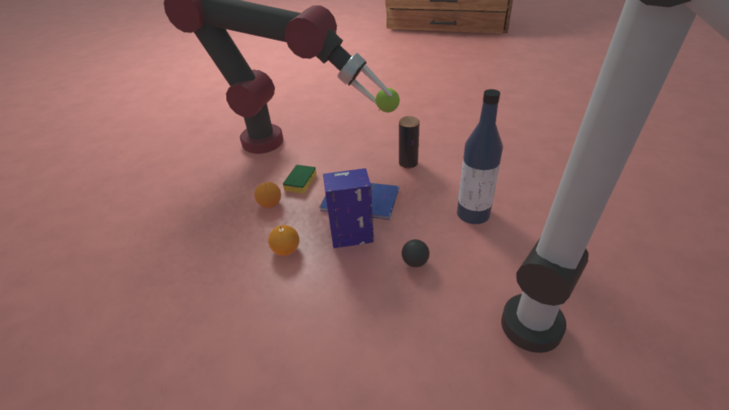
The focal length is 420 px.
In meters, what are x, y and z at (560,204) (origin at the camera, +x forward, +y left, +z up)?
(0.540, -0.254, 0.001)

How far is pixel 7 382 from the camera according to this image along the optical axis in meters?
0.707

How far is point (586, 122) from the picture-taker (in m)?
0.468

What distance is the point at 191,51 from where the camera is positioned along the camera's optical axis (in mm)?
1920

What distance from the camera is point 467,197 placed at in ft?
2.977

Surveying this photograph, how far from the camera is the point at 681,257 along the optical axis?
84.0 cm

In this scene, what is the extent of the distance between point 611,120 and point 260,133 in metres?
0.954

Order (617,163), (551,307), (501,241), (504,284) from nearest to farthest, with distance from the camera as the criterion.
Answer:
(617,163)
(551,307)
(504,284)
(501,241)

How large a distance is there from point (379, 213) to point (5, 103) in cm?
158.1

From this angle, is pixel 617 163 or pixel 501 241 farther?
pixel 501 241

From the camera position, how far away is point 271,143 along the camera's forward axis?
1209 mm

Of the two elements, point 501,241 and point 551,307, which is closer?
point 551,307

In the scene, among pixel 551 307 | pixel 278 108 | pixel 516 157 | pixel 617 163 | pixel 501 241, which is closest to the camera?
pixel 617 163

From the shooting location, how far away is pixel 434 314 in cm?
76.7

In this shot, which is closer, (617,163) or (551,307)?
(617,163)

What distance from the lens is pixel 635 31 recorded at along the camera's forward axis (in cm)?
38.7

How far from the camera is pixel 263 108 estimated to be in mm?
1169

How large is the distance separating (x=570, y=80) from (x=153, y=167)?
1.410 metres

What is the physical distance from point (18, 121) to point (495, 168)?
1.619 m

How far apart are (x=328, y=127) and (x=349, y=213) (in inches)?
21.34

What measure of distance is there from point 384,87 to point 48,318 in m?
0.857

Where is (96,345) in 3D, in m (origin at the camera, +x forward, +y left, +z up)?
(0.754, 0.485, -0.254)

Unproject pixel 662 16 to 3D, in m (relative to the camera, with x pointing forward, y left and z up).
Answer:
(0.368, -0.264, 0.167)
